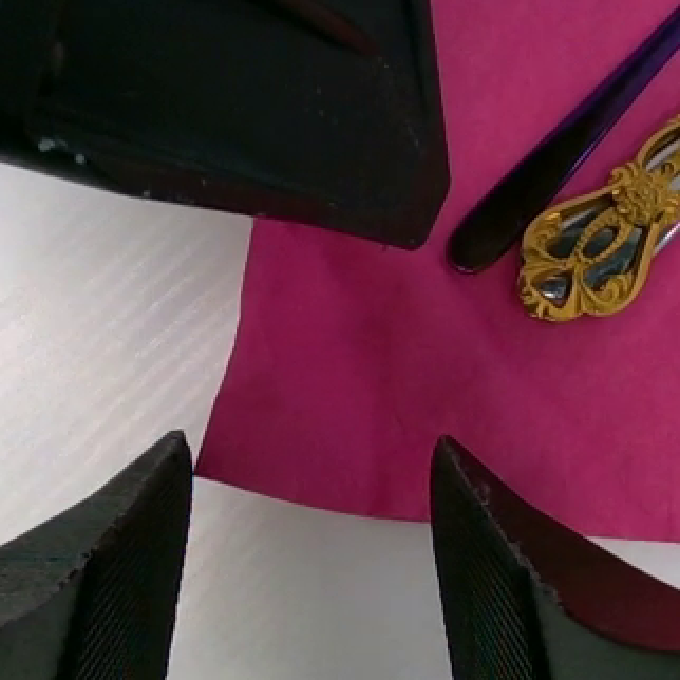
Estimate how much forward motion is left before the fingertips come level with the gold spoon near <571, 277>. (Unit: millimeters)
About 40 mm.
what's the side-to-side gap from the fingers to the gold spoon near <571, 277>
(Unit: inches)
It comes to 2.1 in to the right.
